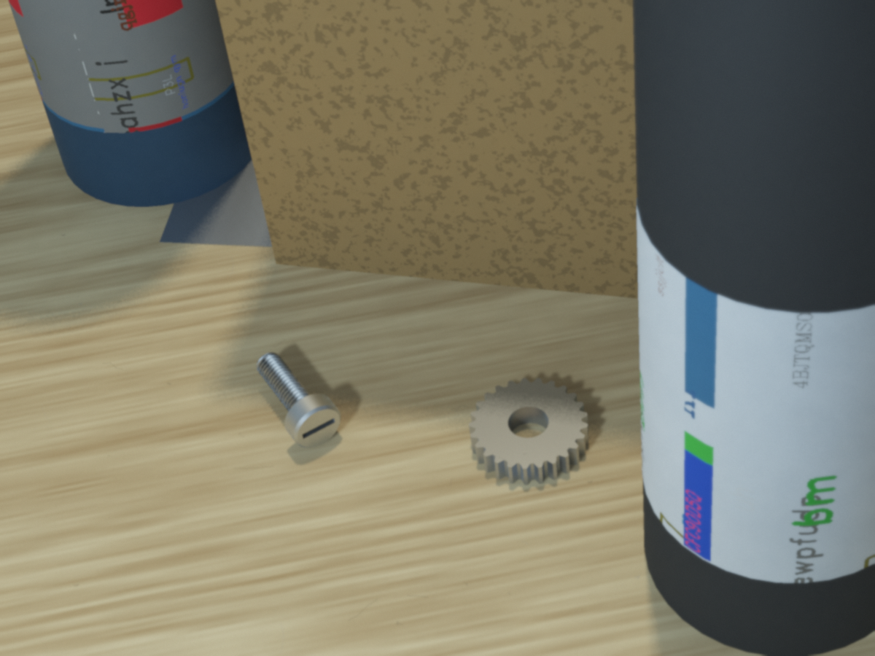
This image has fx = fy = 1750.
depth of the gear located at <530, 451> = 60.0cm
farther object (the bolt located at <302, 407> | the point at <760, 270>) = the bolt located at <302, 407>
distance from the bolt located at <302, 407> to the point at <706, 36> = 26.5cm
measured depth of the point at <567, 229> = 64.0cm
